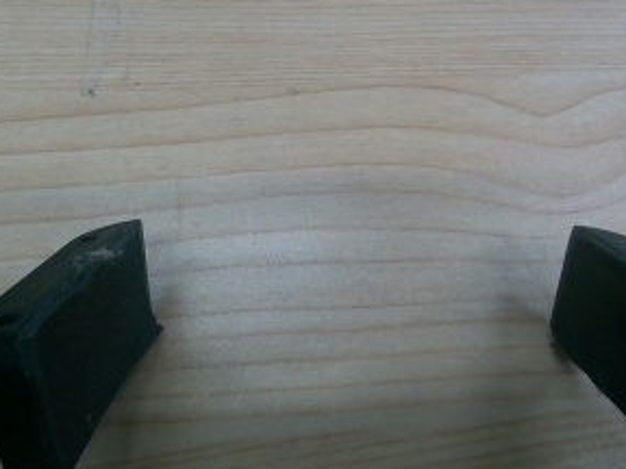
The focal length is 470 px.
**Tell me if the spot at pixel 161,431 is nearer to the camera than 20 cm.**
yes

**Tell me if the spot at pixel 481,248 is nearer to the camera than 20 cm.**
yes

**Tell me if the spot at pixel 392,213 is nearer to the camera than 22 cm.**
yes

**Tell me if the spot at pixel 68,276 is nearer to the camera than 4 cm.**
no

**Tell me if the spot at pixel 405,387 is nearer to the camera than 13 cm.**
yes

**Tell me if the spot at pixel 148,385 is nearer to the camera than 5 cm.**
no

